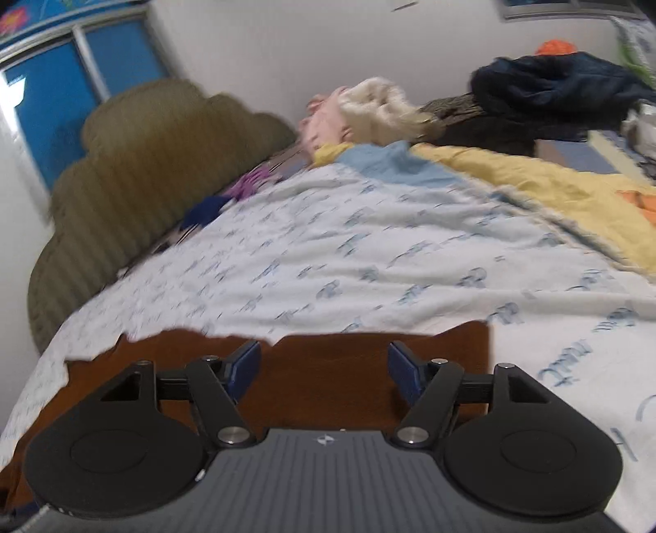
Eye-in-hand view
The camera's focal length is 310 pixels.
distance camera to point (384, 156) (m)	0.534
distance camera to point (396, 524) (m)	0.034
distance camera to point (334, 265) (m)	0.319
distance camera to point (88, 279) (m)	1.026
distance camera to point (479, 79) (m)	0.597
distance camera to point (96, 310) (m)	0.626
